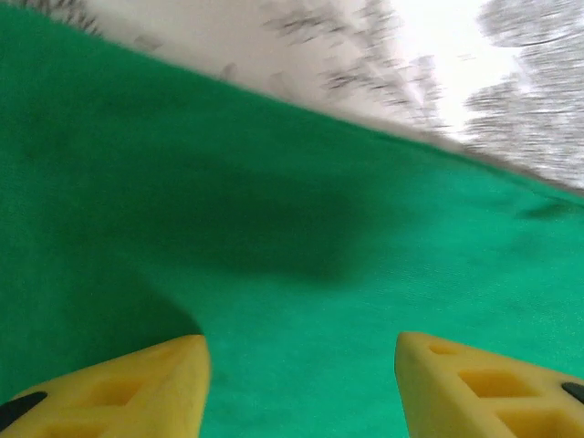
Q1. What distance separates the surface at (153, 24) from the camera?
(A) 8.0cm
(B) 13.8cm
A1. A

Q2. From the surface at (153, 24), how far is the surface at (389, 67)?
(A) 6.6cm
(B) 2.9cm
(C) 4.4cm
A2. A

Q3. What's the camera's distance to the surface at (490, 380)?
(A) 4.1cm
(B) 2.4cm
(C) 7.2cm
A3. C

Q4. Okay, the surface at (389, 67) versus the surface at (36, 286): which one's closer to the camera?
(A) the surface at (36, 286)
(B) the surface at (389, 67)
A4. A

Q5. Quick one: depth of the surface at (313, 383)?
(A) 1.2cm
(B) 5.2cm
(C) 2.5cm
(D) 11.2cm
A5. D

